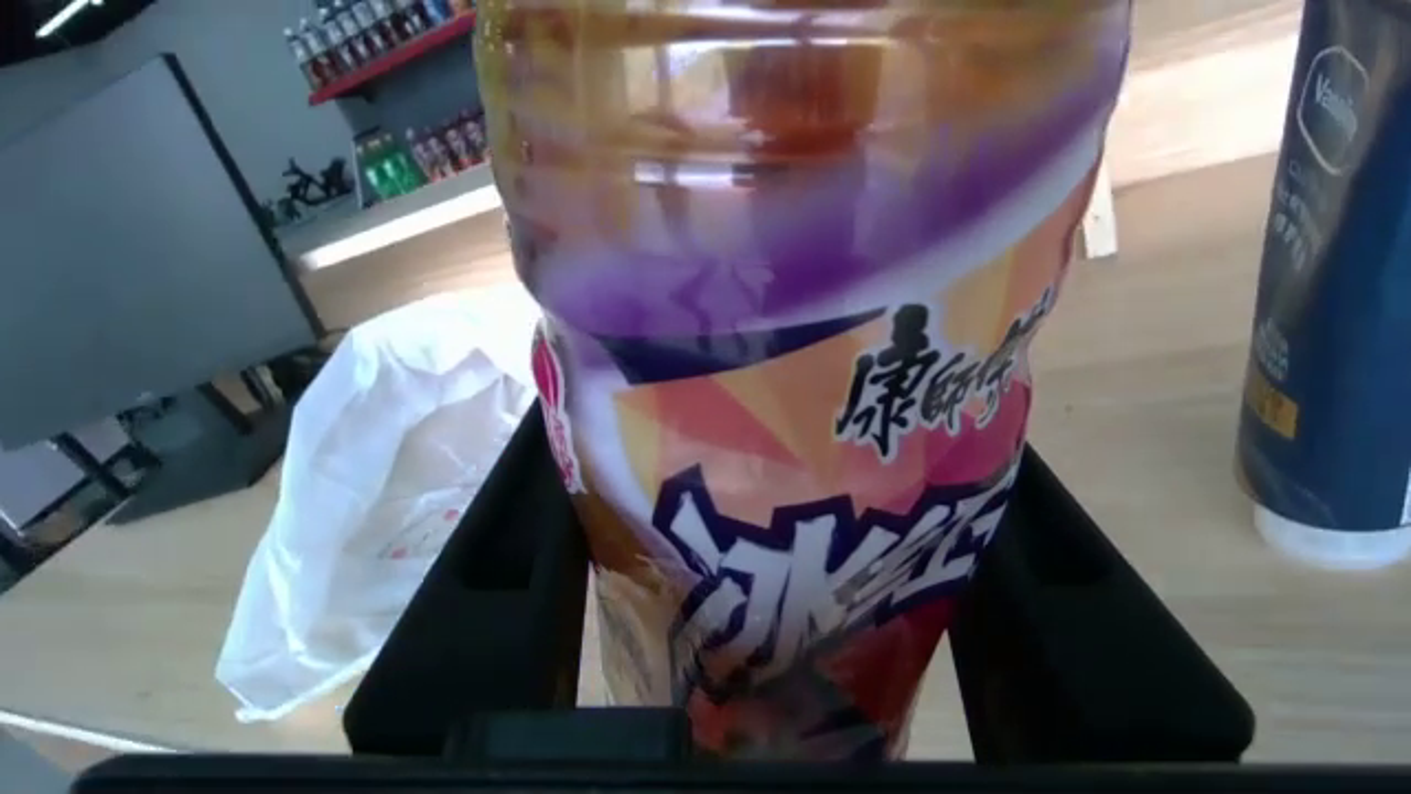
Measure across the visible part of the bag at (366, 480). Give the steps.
Actual size ≈ 31.8 cm
Opposite edges: (235, 693), (484, 292)
Apparent size = √((484 − 235)² + (693 − 292)²) = 472 px
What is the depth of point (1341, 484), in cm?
23.2
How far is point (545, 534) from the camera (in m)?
0.088
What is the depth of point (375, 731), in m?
0.065
